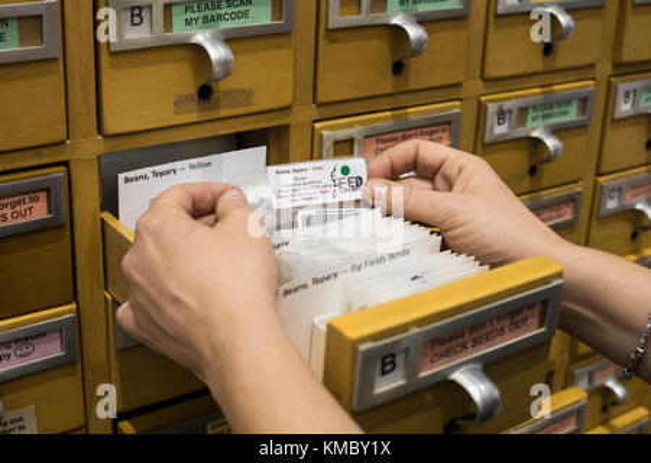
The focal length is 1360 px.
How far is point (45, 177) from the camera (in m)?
0.928
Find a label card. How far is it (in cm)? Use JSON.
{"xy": [181, 174], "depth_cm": 96.4}
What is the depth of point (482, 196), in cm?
96.8
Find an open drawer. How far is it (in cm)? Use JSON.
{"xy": [449, 353], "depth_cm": 80.0}
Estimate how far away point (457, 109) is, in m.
1.153
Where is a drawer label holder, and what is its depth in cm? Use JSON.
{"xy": [456, 352], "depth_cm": 80.4}
